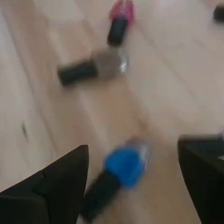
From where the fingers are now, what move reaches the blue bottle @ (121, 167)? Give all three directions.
left: 8 millimetres, then down: 24 millimetres, then forward: 17 millimetres
